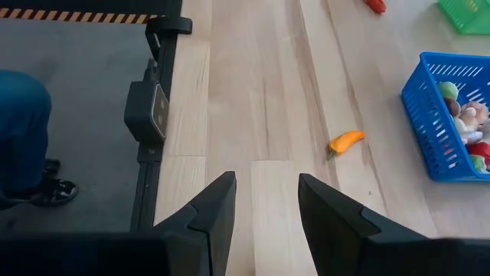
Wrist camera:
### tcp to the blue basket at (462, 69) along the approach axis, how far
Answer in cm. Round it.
22

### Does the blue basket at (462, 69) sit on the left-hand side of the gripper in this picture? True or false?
false

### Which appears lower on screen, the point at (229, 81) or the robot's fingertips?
the robot's fingertips

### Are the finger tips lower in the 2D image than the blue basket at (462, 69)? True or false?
true

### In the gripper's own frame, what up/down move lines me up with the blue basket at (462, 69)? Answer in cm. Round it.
up 3

